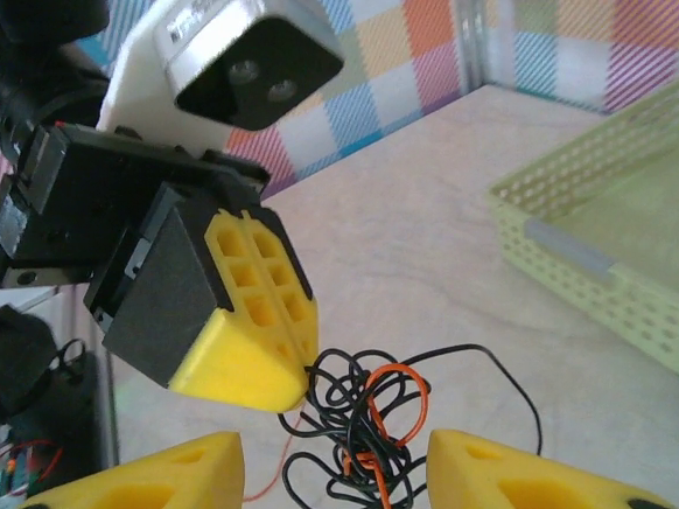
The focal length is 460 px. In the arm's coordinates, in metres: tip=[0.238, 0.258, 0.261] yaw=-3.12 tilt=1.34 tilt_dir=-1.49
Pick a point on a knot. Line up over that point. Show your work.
Knot: pixel (368, 431)
Spot straight below the gripper: below the picture
Offset right in the picture ≈ 0.000 m
Offset up in the picture ≈ 0.030 m
Picture right, in the arm's axes = (cos(yaw), sin(yaw)) = (cos(-3.12), sin(-3.12)) = (-1.000, -0.022)
Picture up, in the arm's axes = (-sin(yaw), cos(yaw)) = (0.022, -1.000)
Move = offset right * picture right + offset up * picture up = 0.000 * (-1.000, -0.022) + 0.030 * (0.022, -1.000) = (0.001, -0.030) m
Goal = tip + move = (0.238, 0.258) + (0.001, -0.030) = (0.239, 0.228) m
Distance to move = sqrt(0.001^2 + (-0.030)^2) = 0.030 m
Already lined up (within 0.02 m)? 0.030 >= 0.02, so no
